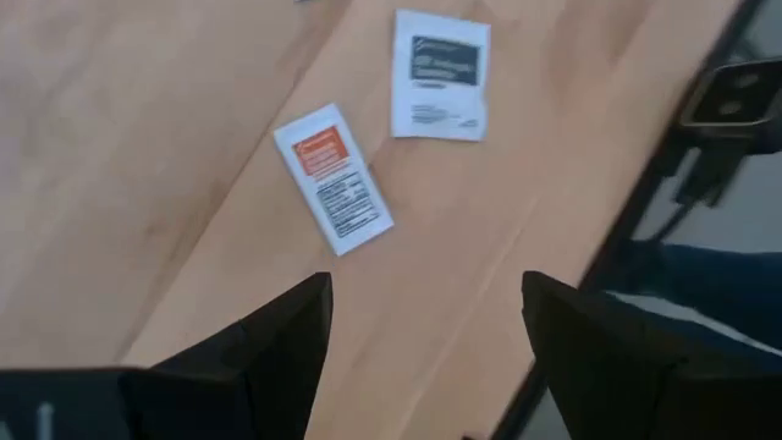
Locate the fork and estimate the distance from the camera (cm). I don't see any fork in this image.
Point to the orange-printed packet, then give the depth in cm. 332,177, 18.2 cm
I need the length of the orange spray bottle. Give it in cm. There isn't an orange spray bottle in this view.
